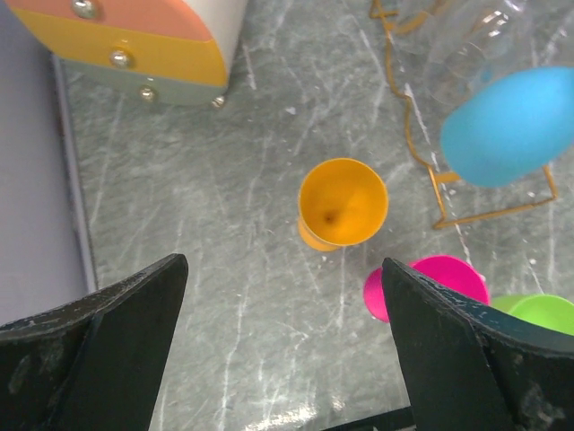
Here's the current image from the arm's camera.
Q1. Range to the surface at (374, 327)?
A1. ~46.6 centimeters

Q2. Depth estimate for the surface at (130, 393), please.
A2. ~10.2 centimeters

Q3. Distance from the surface at (499, 179) to the surface at (466, 416)?
A3. ~26.9 centimeters

